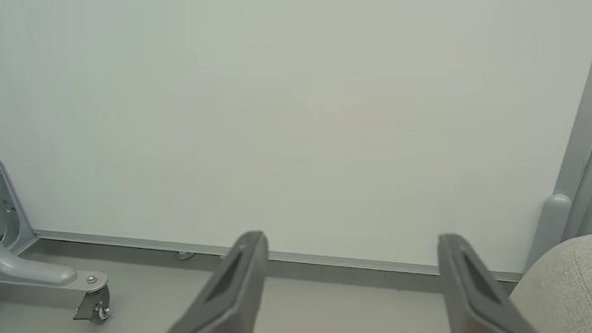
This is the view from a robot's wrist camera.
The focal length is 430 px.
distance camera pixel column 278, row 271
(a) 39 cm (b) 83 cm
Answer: b
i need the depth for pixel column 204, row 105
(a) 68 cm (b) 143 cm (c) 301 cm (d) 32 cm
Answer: a
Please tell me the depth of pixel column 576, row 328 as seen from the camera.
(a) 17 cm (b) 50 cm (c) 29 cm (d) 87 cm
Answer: c
